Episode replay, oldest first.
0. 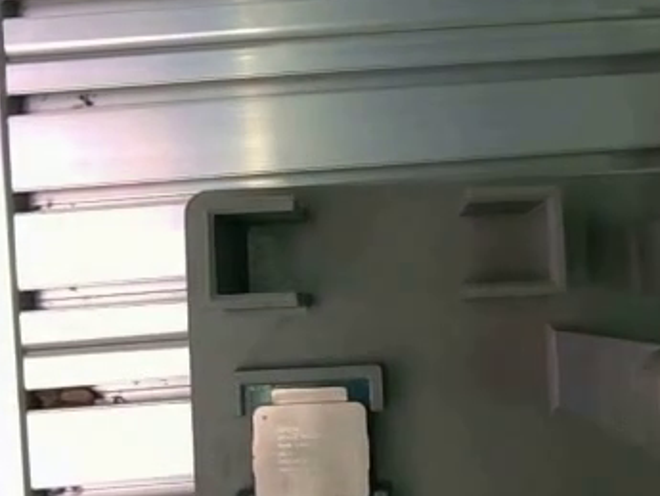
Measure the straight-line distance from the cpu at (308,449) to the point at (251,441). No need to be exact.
3 cm

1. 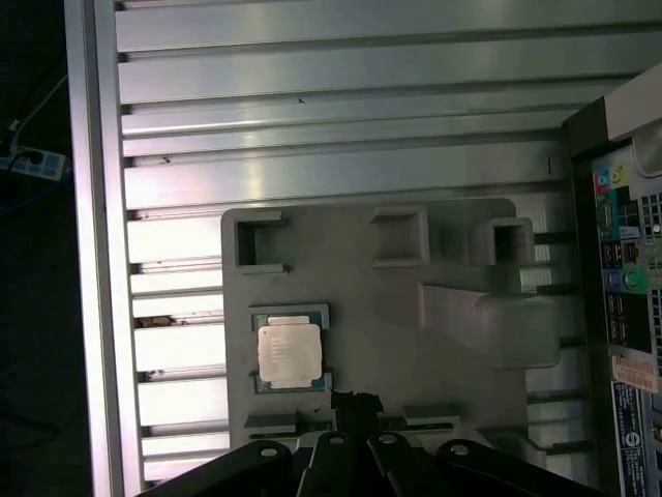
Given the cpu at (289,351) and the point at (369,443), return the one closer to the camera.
the point at (369,443)

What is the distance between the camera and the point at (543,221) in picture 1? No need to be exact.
31 cm

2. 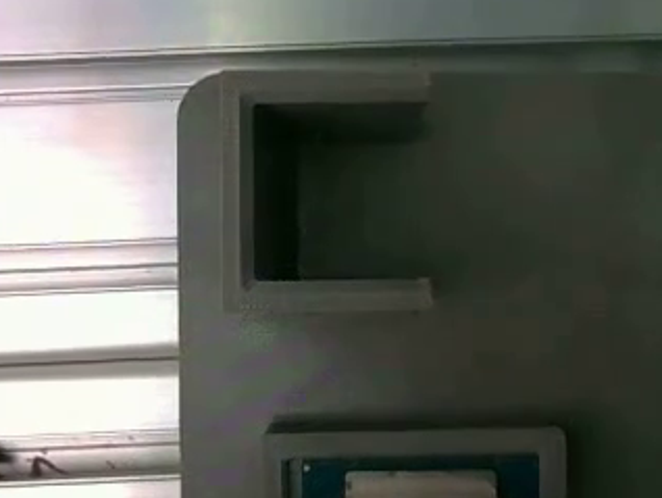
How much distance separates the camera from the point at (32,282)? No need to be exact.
18 cm

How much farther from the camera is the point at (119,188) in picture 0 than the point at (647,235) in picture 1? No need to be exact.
7 cm

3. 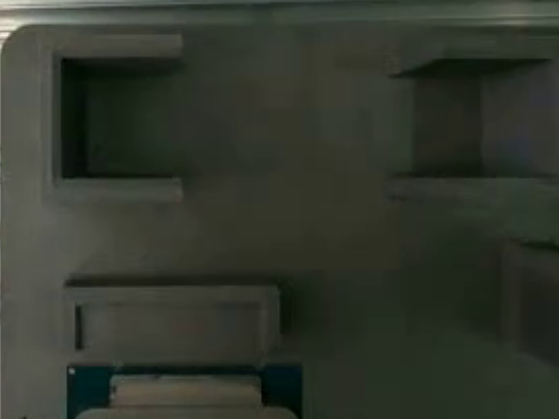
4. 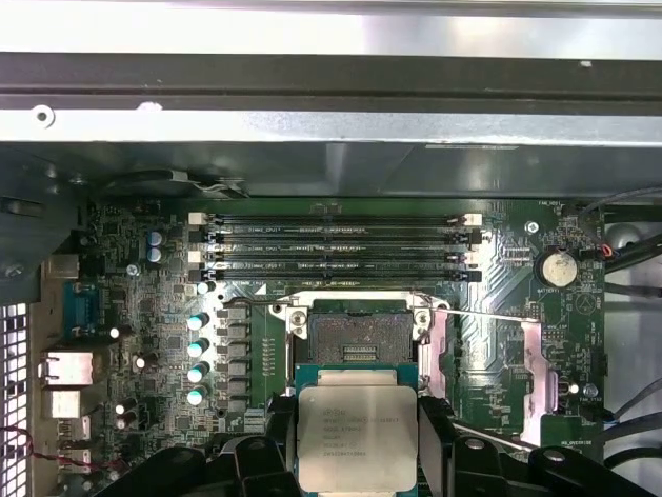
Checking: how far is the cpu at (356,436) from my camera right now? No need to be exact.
15 cm

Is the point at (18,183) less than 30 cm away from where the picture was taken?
yes

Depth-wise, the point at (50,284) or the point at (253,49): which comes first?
the point at (50,284)

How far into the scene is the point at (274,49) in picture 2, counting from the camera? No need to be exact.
18 cm

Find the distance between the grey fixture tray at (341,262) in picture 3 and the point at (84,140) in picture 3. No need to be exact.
8 cm

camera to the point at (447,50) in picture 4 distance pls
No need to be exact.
27 cm

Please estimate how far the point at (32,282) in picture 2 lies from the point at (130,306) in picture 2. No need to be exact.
2 cm

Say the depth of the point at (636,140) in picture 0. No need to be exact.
30 cm

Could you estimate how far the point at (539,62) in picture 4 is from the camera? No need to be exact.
9 cm

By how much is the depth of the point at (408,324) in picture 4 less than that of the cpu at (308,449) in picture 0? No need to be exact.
5 cm

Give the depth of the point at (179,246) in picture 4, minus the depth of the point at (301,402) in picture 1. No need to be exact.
-6 cm

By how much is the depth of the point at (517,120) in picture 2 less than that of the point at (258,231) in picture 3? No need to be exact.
6 cm

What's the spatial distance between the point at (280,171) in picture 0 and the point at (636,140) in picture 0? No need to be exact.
15 cm

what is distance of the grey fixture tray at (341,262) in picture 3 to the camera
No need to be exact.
23 cm

